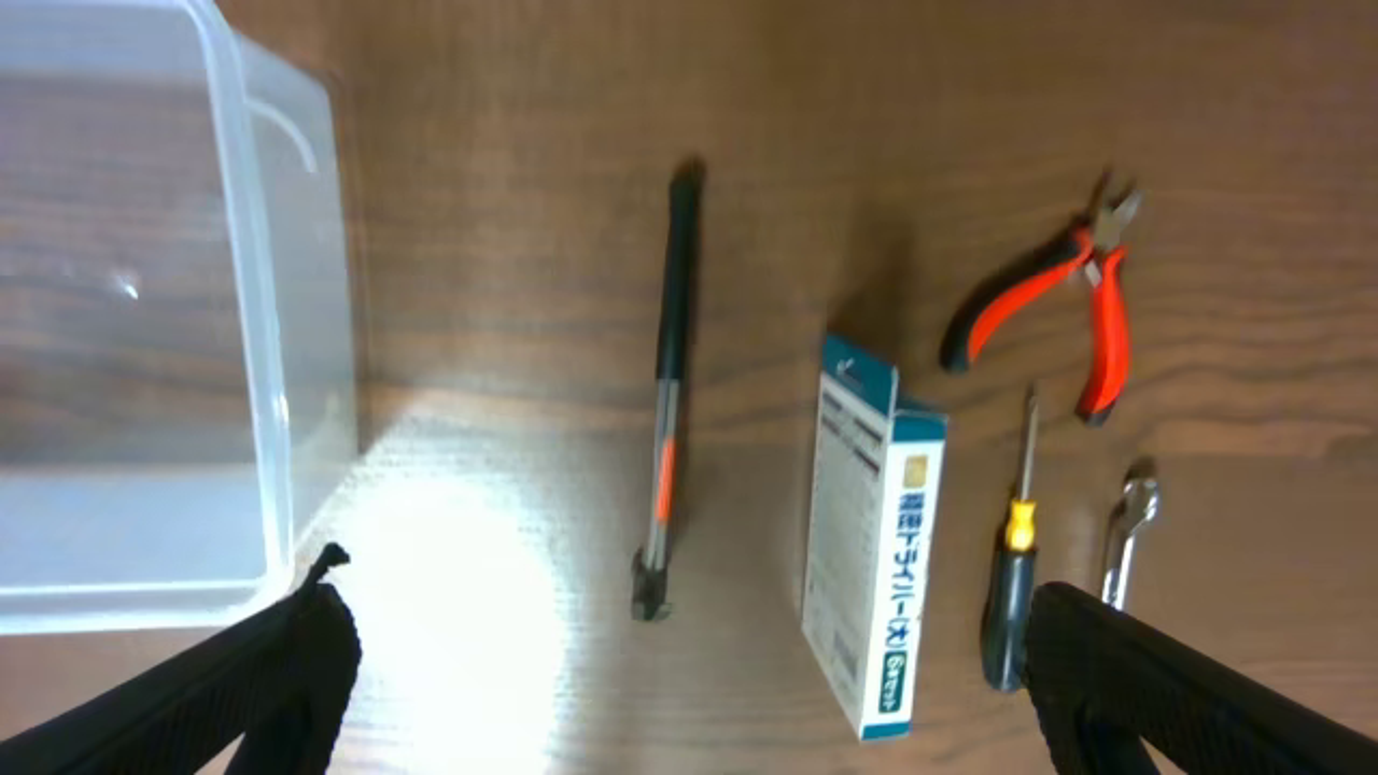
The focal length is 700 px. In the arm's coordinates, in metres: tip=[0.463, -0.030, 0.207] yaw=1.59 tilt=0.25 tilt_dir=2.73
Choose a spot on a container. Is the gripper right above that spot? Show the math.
Container: pixel (179, 444)
Spot straight below the gripper: (631, 366)
Gap right in the picture ≈ -0.194 m
Gap up in the picture ≈ -0.033 m
Picture right, in the arm's axes = (cos(yaw), sin(yaw)) = (cos(1.59), sin(1.59)) = (-0.019, 1.000)
Picture up, in the arm's axes = (-sin(yaw), cos(yaw)) = (-1.000, -0.019)
Move = gap right × picture right + gap up × picture up = -0.194 × (-0.019, 1.000) + (-0.033) × (-1.000, -0.019) = (0.037, -0.193) m
Goal = tip + move = (0.463, -0.030) + (0.037, -0.193) = (0.500, -0.223) m
Length of the move = √(0.037² + (-0.193)²) = 0.197 m
Lined up (within 0.02 m)? 0.197 ≥ 0.02, so no
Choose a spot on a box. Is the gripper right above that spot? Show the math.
Box: pixel (883, 433)
Spot straight below the gripper: (631, 366)
Gap right in the picture ≈ 0.086 m
Gap up in the picture ≈ -0.012 m
Picture right, in the arm's axes = (cos(yaw), sin(yaw)) = (cos(1.59), sin(1.59)) = (-0.019, 1.000)
Picture up, in the arm's axes = (-sin(yaw), cos(yaw)) = (-1.000, -0.019)
Move = gap right × picture right + gap up × picture up = 0.086 × (-0.019, 1.000) + (-0.012) × (-1.000, -0.019) = (0.010, 0.086) m
Goal = tip + move = (0.463, -0.030) + (0.010, 0.086) = (0.473, 0.056) m
Length of the move = √(0.010² + 0.086²) = 0.087 m
Lined up (within 0.02 m)? 0.087 ≥ 0.02, so no
